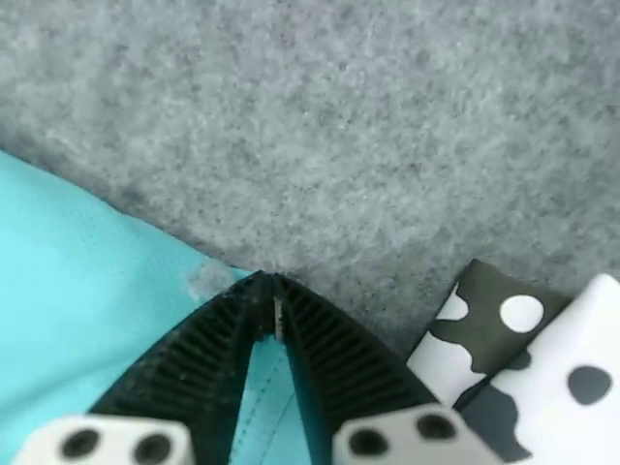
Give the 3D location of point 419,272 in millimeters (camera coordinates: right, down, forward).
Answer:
(32, 13, 121)

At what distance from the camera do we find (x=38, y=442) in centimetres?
7.1

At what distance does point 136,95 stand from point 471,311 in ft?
0.321

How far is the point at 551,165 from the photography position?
113 mm

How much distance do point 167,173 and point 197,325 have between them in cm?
3.8

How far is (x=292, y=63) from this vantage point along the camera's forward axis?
0.102m

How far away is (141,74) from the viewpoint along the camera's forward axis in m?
0.101

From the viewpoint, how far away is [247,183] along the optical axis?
11.1 cm

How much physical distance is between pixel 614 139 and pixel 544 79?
1.00 inches

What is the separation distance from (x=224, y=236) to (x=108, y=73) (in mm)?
47

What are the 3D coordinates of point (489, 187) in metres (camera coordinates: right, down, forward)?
(0.048, -0.010, 0.114)

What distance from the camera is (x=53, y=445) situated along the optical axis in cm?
7.1

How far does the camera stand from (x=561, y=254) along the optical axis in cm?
12.1

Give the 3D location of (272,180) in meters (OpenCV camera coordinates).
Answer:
(-0.008, -0.012, 0.111)

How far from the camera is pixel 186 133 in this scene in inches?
4.18

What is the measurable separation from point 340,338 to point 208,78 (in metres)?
0.067

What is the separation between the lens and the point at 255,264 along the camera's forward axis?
0.388ft

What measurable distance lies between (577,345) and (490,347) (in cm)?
1.9
